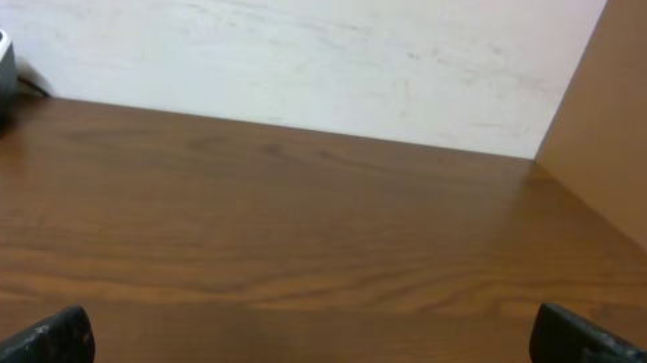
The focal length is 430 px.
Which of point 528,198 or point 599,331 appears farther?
point 528,198

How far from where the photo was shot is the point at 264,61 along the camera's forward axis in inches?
22.69

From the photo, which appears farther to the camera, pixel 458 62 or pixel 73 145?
pixel 458 62

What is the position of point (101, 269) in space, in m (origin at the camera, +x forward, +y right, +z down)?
(0.315, -0.168, 0.067)

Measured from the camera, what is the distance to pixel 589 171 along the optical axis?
0.635 m

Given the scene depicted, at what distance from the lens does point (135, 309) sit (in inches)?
11.48

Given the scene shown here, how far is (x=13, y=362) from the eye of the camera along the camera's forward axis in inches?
2.69

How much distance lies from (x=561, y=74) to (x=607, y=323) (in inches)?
16.36

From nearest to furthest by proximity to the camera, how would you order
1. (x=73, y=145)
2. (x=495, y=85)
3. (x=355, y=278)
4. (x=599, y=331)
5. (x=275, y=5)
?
1. (x=599, y=331)
2. (x=355, y=278)
3. (x=73, y=145)
4. (x=275, y=5)
5. (x=495, y=85)

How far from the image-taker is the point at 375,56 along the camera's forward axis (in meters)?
0.603

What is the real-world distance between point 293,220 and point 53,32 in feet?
1.243

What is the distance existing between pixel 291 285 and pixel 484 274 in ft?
0.649

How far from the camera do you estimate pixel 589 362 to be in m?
0.078

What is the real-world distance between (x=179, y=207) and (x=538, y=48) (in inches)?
22.06

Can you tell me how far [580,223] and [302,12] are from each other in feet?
1.489

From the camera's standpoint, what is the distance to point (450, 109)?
2.181 ft

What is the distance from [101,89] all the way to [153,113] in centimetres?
7.1

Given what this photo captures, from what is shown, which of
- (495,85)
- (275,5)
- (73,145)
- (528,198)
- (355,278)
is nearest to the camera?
(355,278)

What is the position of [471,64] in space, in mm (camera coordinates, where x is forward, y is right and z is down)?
(636, 214, -170)

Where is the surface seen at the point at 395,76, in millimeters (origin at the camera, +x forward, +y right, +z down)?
(622, 103, -150)

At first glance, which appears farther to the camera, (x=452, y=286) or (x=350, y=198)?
(x=350, y=198)

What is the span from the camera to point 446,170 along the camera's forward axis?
0.623 metres

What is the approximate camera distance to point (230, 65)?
0.569 metres
